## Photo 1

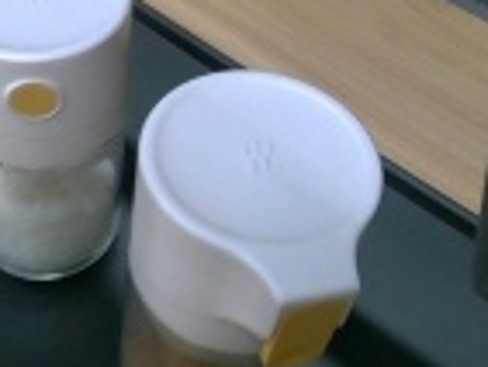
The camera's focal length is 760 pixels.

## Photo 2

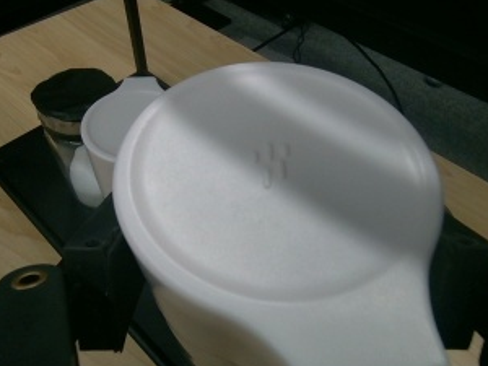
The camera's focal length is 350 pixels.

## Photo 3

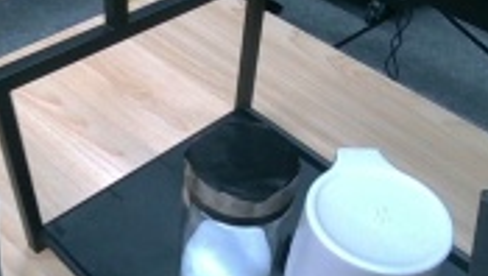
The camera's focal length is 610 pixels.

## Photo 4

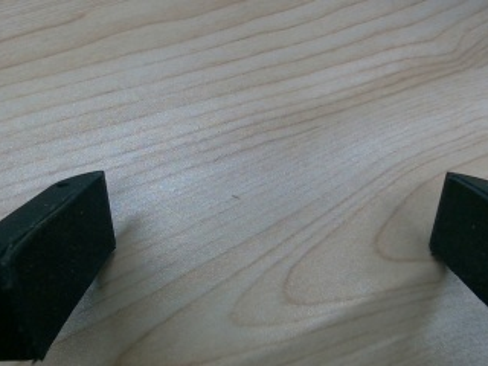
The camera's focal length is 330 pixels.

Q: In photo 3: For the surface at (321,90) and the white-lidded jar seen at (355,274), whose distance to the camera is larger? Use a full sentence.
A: Given the surface at (321,90) and the white-lidded jar seen at (355,274), the farther one from the lens is the surface at (321,90).
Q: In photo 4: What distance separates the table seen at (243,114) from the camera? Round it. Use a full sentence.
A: The photo places the table seen at (243,114) at a depth of 11 centimetres.
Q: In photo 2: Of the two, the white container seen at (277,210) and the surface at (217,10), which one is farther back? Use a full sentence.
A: For the white container seen at (277,210) versus the surface at (217,10), the deeper object is the surface at (217,10).
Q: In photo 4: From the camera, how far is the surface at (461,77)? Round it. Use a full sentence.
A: The z-distance from the camera to the surface at (461,77) is 12 centimetres.
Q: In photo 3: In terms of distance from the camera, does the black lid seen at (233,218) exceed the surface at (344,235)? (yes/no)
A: yes
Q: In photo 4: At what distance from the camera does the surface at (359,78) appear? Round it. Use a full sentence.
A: The range from the camera to the surface at (359,78) is 12 centimetres.
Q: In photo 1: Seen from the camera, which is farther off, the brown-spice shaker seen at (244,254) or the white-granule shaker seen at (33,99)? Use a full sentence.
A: Looking at the brown-spice shaker seen at (244,254) and the white-granule shaker seen at (33,99), the one further back is the white-granule shaker.
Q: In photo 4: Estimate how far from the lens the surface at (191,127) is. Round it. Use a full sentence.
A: The surface at (191,127) appears at a camera distance of 11 centimetres.
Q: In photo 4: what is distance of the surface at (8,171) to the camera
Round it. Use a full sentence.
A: From the lens, the surface at (8,171) is about 11 centimetres away.
